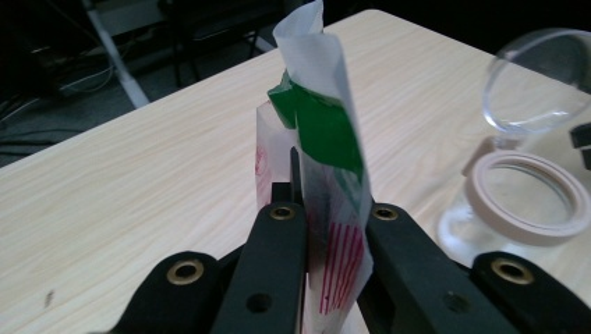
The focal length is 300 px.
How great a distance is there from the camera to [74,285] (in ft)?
0.911

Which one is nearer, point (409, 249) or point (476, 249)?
point (409, 249)

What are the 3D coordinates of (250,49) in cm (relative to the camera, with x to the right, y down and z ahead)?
(-23.9, -64.1, 164.6)

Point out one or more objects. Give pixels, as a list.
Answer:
- pouch (328,173)

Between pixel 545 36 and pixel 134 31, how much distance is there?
199.8cm

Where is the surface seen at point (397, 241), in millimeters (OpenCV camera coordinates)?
(23, 17, 67)

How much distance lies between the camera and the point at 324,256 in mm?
79

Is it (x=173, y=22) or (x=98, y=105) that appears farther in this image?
(x=98, y=105)

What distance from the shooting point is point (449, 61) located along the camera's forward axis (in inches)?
20.05

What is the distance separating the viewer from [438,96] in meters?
0.446

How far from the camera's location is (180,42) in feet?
3.655

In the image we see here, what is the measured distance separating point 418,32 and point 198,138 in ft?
1.520

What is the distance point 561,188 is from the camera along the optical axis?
23.3 cm

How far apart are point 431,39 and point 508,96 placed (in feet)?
1.281

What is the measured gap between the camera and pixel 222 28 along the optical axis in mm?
1079

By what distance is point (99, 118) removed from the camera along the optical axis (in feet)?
4.529

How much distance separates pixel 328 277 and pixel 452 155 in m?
0.349

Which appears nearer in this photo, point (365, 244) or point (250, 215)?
point (365, 244)
